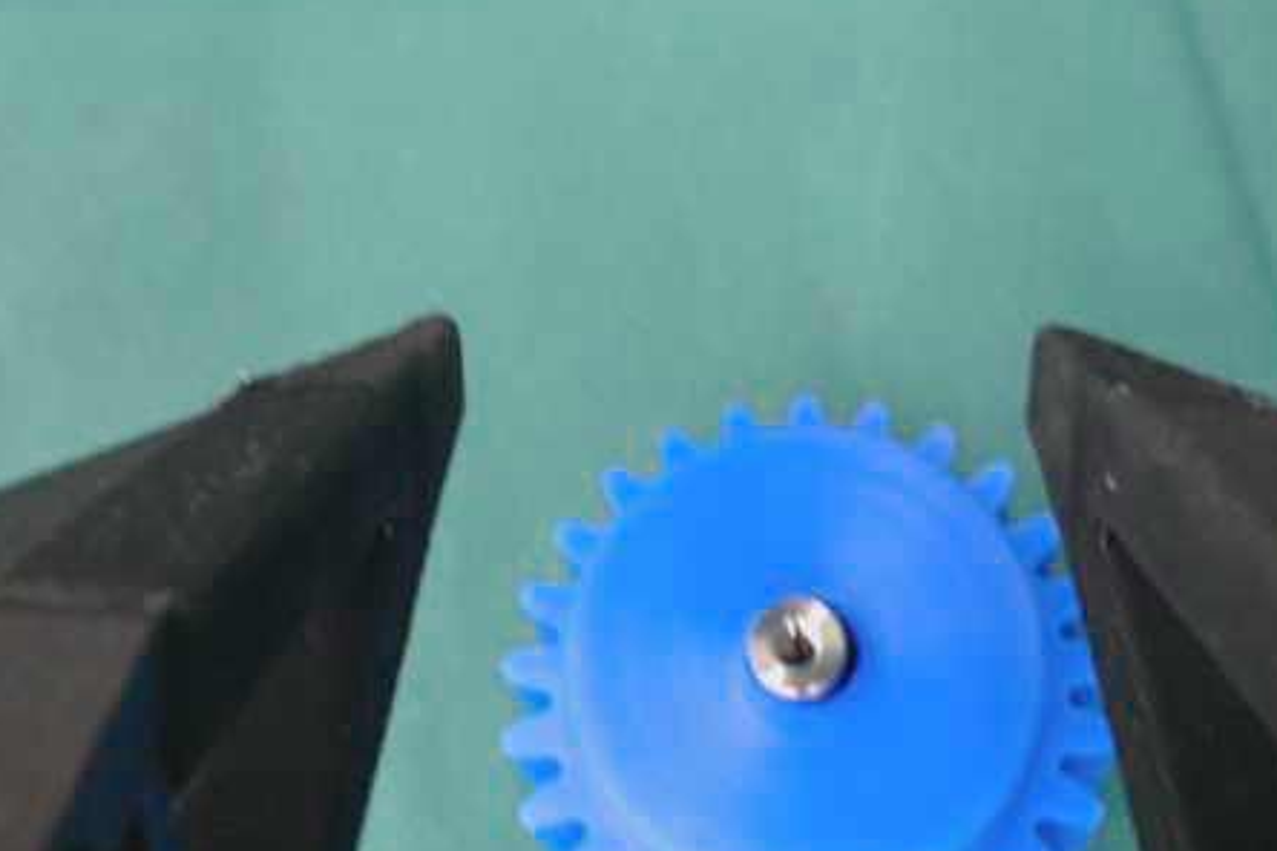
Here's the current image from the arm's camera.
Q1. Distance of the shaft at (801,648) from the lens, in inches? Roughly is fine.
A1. roughly 9 inches

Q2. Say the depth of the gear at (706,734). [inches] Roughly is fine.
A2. roughly 9 inches

